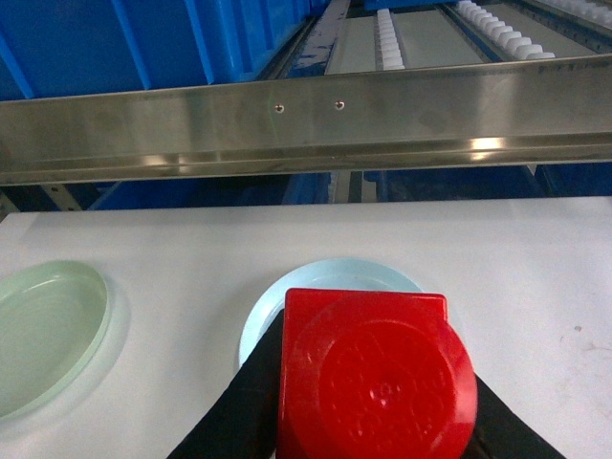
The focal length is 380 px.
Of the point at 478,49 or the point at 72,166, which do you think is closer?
the point at 72,166

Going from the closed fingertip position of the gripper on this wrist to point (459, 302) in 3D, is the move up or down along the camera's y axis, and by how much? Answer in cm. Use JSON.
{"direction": "down", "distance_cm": 4.1}

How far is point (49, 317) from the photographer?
41.5cm

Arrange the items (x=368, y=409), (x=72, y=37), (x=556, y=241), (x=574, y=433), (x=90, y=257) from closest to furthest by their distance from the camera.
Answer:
(x=368, y=409) → (x=574, y=433) → (x=72, y=37) → (x=556, y=241) → (x=90, y=257)

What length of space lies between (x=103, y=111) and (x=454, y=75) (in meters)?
0.335

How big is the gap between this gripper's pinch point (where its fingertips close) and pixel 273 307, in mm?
287

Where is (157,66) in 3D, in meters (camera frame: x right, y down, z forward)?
(-0.145, -0.160, 0.354)

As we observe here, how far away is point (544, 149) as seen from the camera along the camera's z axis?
0.365 meters

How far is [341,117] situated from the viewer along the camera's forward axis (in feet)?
1.187

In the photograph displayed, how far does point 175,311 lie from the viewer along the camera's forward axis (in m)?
0.405

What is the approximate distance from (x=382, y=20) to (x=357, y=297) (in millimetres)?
755

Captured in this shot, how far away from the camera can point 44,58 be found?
0.362 meters

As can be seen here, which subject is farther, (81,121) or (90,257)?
(90,257)

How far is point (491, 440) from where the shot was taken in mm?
65

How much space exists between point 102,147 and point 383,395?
1.447 ft

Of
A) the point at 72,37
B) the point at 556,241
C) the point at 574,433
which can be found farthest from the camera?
the point at 556,241

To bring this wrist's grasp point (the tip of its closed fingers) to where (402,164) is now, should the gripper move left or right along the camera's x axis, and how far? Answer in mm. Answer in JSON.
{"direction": "right", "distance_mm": 81}

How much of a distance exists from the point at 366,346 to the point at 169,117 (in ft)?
1.237

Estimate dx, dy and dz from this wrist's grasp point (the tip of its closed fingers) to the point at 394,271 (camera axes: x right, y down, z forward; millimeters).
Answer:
(72, 11, 283)

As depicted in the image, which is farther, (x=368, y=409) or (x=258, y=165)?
(x=258, y=165)

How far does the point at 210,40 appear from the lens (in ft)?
1.107

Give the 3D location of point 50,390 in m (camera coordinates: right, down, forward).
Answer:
(-0.234, 0.136, 0.338)

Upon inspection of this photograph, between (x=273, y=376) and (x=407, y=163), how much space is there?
13.57 inches

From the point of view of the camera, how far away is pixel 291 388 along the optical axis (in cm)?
6.0

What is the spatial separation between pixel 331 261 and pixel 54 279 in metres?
0.327

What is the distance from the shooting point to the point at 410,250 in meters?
0.423

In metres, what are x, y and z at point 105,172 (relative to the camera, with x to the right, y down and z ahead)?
(-0.239, -0.075, 0.439)
